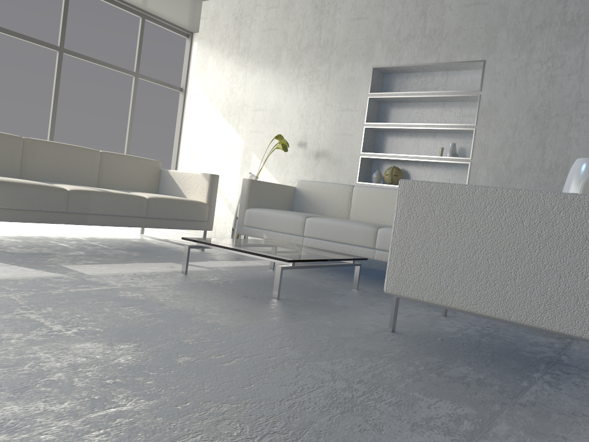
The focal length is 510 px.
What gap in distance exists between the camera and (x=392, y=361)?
1.60m

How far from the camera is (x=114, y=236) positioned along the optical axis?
13.3 feet

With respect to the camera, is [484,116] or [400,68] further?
[400,68]

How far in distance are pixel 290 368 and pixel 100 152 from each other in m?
2.94

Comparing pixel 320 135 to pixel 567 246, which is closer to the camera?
pixel 567 246

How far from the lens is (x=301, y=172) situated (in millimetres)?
4678

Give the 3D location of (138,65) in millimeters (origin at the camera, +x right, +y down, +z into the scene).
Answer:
(-1891, -1891, 6198)

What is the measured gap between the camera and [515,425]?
1204 mm

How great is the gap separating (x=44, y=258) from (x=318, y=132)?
2.66 m

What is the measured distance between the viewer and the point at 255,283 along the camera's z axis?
8.91 ft

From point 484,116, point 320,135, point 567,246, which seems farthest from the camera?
point 320,135

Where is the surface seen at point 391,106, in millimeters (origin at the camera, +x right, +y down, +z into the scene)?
(843, -987, 4411)

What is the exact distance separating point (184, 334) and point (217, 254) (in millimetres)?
2215

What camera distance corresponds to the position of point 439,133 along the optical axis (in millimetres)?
4153

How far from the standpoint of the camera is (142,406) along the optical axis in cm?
104

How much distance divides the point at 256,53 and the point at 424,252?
3764mm

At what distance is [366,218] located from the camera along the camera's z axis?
13.1 feet

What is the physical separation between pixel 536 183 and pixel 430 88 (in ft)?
4.00

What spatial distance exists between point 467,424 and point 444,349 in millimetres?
676

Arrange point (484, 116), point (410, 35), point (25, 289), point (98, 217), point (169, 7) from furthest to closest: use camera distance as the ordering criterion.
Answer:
point (169, 7) > point (410, 35) > point (484, 116) > point (98, 217) > point (25, 289)

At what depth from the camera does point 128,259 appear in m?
2.99

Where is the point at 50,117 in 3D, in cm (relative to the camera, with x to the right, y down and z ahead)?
(-259, -111, 543)

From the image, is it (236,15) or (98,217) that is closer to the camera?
(98,217)
